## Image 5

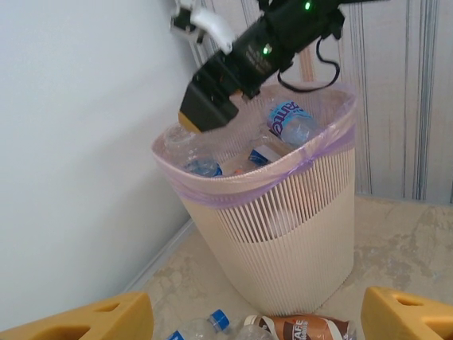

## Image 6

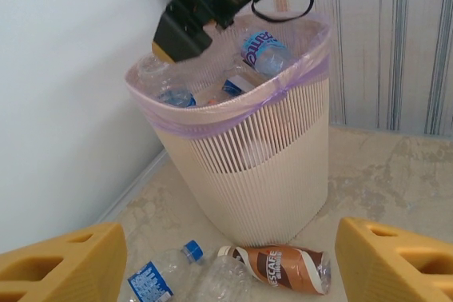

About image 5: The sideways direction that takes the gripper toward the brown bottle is right.
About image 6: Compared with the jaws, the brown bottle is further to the right in the image.
